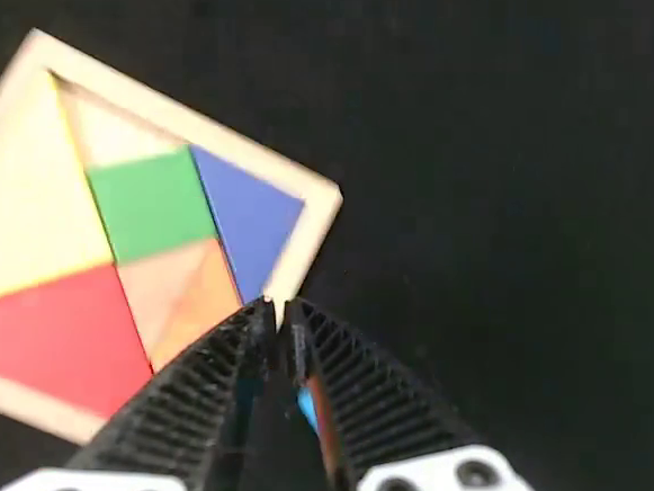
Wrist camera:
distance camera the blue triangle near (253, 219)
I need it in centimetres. The camera is 19.2 centimetres from the blue triangle near (253, 219).
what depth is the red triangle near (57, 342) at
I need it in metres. It's 0.174 metres away.
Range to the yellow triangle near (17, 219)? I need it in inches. Its depth is about 6.8 inches.
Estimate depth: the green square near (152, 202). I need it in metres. Close to 0.186 metres.
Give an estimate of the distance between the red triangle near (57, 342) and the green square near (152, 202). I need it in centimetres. Best guess: 5.8 centimetres.
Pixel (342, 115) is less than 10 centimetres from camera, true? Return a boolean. False
